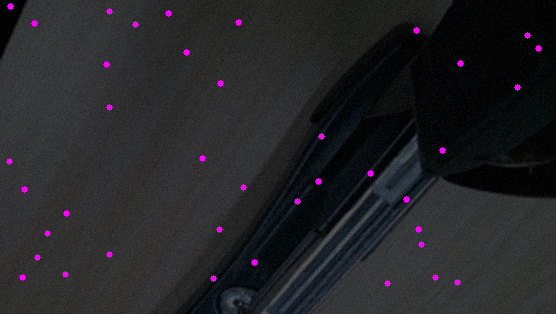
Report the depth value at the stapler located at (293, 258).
18.3cm or so.
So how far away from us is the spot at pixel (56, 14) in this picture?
The depth is 18.3cm.
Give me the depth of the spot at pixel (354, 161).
Depth: 18.0cm.
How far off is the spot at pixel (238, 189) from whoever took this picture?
21.2cm, roughly.
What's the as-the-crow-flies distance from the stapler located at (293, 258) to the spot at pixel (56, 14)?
They're about 13.6cm apart.
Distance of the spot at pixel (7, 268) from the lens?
Maybe 22.3cm.
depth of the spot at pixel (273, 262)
It's about 20.6cm away.
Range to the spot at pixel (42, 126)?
Somewhere near 19.9cm.
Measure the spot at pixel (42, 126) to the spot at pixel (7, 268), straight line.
Looks like 8.1cm.
